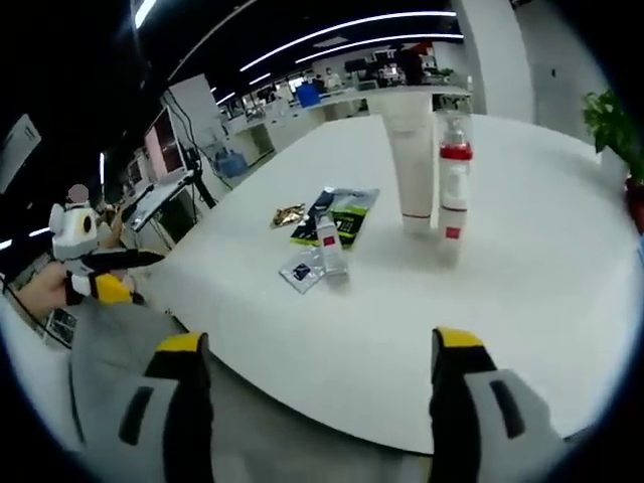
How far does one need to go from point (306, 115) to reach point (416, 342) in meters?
2.819

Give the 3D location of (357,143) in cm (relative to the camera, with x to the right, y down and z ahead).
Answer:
(12.3, -31.6, 62.9)

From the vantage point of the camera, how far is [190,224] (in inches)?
74.69

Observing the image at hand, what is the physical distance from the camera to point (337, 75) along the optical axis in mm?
4106

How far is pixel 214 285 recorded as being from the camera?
0.325m

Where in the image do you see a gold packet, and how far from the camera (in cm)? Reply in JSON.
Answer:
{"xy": [290, 213], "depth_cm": 41.4}

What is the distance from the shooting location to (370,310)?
21.5cm

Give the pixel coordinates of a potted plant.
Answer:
(613, 121)

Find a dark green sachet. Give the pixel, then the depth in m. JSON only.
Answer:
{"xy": [345, 213], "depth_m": 0.352}

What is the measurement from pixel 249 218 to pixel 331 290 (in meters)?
0.293

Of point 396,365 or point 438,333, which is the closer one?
point 438,333

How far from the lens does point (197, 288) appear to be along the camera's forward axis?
1.094 ft

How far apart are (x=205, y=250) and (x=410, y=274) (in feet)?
1.342

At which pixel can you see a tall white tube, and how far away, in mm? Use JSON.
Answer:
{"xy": [409, 150], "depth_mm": 200}

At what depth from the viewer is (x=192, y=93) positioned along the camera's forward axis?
310.3 centimetres

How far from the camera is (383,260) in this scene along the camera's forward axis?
260 mm

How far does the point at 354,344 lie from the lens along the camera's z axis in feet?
0.627

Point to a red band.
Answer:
[456, 152]

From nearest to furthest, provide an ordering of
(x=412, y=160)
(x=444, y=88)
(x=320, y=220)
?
1. (x=412, y=160)
2. (x=320, y=220)
3. (x=444, y=88)

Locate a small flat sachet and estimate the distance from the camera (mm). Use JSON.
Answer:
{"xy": [299, 272], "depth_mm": 287}

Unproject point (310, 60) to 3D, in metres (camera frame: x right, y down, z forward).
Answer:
(-0.241, -4.599, 3.948)

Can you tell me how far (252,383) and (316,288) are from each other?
0.142m

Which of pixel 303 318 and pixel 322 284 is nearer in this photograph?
pixel 303 318
